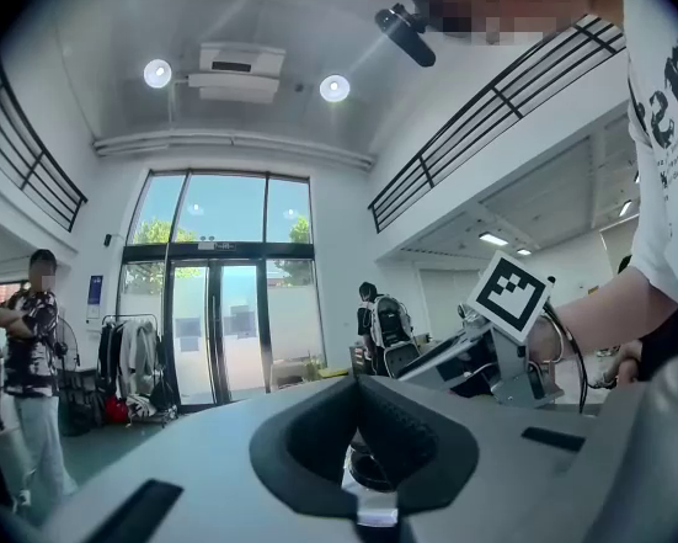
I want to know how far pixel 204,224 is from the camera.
Approximately 135.0 in
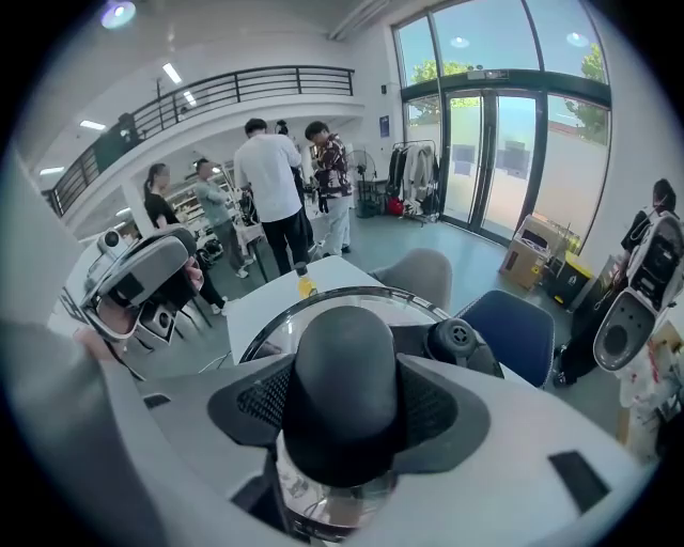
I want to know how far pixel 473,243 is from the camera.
Approximately 100.3 in
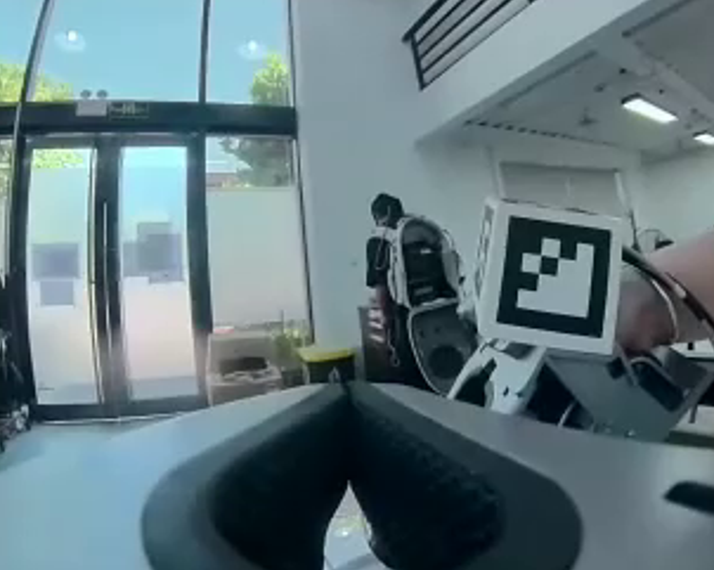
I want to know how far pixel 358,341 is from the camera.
Approximately 151.2 in
